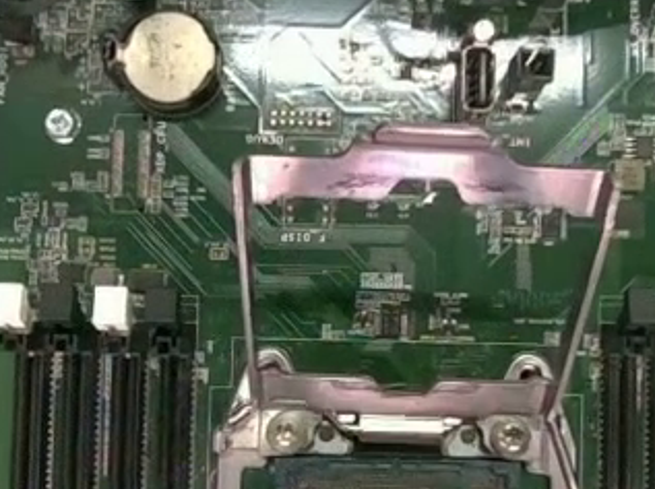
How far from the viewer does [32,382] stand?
17.5 cm

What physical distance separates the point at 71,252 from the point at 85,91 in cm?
3.6

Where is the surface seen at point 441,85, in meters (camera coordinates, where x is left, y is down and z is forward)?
(-0.025, -0.035, 0.182)

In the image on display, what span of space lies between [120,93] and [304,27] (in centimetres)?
4.3

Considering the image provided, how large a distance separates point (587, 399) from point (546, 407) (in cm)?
1.1

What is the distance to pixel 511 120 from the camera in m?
0.181

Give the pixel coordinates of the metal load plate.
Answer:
(424,178)

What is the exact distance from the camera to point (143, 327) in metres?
0.170

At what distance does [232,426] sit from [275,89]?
74mm

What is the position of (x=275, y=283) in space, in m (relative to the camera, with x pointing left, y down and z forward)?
(0.011, 0.009, 0.179)

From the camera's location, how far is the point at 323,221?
7.07 inches

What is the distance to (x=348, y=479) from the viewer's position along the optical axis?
150mm

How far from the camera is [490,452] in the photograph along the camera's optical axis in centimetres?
16.6

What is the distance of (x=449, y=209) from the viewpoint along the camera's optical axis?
7.04 inches

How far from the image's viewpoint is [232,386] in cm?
17.6
